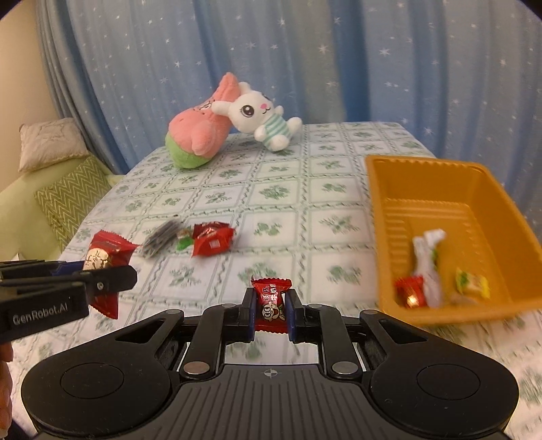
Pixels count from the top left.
1. Report the point-to-point distance between the small green candy at (185,242) and the grey striped sachet at (161,239).
1.4 in
2. Of the grey striped sachet at (161,239) and the white wrapped snack at (429,267), which is a longer way from the camera?
The grey striped sachet
3. How much distance separates the camera from the yellow-green candy at (473,283)?
8.3 in
4. Which is the more distant of the small green candy at (185,242) and the orange plastic tray at (383,217)?
The small green candy
5. Determine whether the spot at (73,304) is positioned farther from the camera than the spot at (132,160).
No
6. Please tell me the depth of the small red wrapped candy at (271,301) as seen from the camera.
4.9 in
7. Which of these two is further from the camera: the spot at (206,172), the spot at (152,143)?
The spot at (152,143)
8. How far is the orange plastic tray at (383,217) located from the yellow-green candy at (473,283)?
5.2 in
